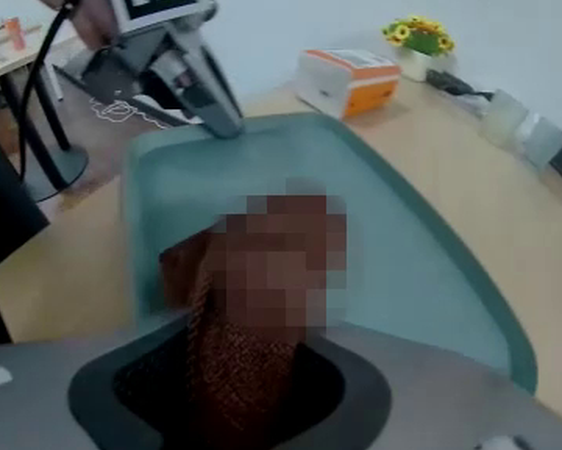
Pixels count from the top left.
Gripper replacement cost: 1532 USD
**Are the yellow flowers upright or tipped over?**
The yellow flowers are upright in their pot.

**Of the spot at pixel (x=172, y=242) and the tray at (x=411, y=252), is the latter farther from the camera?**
yes

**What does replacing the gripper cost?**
Replacing the gripper costs 1532 USD.

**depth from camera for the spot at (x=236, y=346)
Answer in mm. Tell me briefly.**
The camera is 85 millimeters from the spot at (x=236, y=346).

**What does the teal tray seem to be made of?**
Probably plastic

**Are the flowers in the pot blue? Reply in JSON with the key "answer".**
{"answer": "no"}

